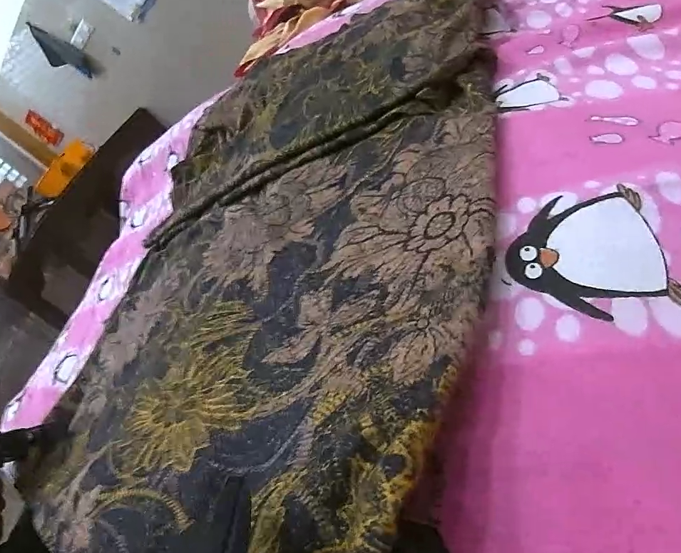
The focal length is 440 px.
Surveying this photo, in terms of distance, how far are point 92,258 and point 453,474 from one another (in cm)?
187.1

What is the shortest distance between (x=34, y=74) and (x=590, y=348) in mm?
2555

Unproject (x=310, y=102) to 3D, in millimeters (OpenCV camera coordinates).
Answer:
(-24, -162, 384)

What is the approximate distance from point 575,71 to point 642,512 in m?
0.222

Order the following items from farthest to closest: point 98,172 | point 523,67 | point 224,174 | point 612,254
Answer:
point 98,172
point 224,174
point 523,67
point 612,254

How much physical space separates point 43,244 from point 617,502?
1.895 m

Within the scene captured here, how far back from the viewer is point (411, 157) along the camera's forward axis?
226 mm

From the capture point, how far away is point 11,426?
0.429m

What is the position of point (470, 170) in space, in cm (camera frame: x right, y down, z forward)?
(5.4, -4.6, 17.5)

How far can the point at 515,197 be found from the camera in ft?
0.502

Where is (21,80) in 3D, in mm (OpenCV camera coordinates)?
(-1642, -1199, 1771)

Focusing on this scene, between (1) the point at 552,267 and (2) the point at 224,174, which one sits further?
(2) the point at 224,174

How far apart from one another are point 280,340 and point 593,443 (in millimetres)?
140

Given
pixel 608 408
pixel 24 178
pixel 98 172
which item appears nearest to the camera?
pixel 608 408

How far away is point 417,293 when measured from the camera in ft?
0.483

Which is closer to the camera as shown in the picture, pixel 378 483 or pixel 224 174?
pixel 378 483

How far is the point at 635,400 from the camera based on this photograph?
83 mm

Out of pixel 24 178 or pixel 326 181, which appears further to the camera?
pixel 24 178

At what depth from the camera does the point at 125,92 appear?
5.752 feet

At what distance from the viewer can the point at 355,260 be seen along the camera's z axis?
0.634ft

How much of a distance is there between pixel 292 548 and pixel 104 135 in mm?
2393

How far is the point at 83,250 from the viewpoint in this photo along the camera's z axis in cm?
161.1

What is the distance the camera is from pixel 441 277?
0.475 ft
